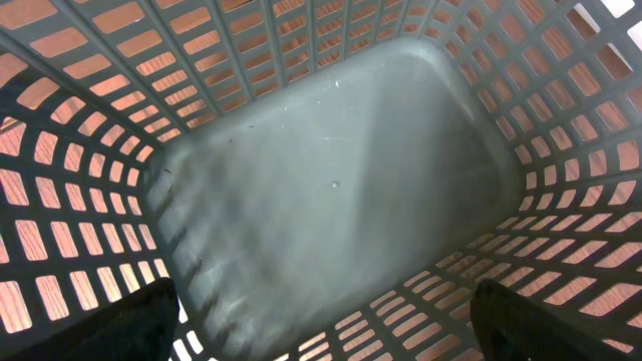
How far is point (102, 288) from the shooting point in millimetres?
222

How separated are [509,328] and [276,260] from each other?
0.263 meters

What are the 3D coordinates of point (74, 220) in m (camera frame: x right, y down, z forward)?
(-0.175, 0.028, 0.228)

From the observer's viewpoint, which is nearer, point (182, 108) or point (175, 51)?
point (175, 51)

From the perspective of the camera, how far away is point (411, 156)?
0.343 m

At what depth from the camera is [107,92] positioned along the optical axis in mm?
235

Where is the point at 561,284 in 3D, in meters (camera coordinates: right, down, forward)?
(0.147, 0.063, 0.198)

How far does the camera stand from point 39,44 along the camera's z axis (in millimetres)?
182

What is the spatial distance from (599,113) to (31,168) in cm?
40.3

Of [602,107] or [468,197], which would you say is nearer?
[602,107]

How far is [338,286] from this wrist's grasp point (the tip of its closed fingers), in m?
0.232

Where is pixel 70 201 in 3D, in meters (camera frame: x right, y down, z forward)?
(-0.182, 0.014, 0.233)

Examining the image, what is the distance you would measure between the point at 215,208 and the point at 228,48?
0.157m

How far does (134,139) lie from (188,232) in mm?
102

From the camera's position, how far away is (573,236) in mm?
241

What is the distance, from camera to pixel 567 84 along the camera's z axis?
25.7 centimetres

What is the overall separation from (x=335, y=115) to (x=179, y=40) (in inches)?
6.86

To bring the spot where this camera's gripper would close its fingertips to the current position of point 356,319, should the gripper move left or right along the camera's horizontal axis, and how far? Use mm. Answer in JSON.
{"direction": "right", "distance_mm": 32}

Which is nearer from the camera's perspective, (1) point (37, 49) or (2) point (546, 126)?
(1) point (37, 49)

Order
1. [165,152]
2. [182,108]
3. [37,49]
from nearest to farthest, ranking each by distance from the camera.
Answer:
[37,49]
[182,108]
[165,152]

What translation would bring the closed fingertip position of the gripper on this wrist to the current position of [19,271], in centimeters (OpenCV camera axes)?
(-16.0, 1.4, 7.6)

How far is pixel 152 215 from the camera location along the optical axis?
1.057 ft

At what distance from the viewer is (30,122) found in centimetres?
20.9

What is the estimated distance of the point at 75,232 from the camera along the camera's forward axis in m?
0.224

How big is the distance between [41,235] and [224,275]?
6.03 inches

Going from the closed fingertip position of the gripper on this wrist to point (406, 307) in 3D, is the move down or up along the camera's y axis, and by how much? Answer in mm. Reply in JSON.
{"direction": "down", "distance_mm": 71}

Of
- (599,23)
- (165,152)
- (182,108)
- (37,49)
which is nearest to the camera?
(37,49)
